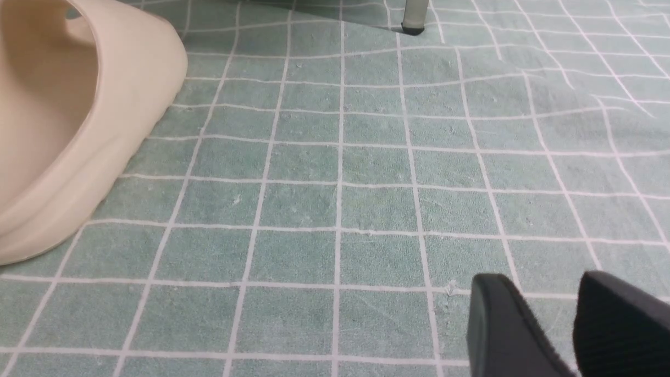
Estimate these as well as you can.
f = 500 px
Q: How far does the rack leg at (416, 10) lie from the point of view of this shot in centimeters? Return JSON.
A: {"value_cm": 47.9}
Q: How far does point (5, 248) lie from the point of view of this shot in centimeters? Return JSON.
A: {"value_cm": 25.4}
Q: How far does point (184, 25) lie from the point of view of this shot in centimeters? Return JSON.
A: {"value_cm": 50.7}
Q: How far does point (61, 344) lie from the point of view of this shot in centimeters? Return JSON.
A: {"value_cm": 24.2}
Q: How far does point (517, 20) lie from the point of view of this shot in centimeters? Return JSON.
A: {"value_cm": 54.4}
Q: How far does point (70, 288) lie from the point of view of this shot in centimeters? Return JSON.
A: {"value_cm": 26.7}
